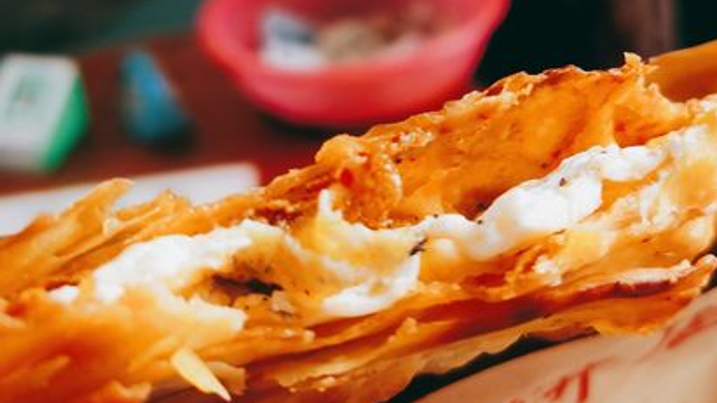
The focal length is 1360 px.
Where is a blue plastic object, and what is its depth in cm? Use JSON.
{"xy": [150, 102], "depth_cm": 126.3}
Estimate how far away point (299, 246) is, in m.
0.73
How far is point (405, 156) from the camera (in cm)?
73.7
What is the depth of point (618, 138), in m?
0.76
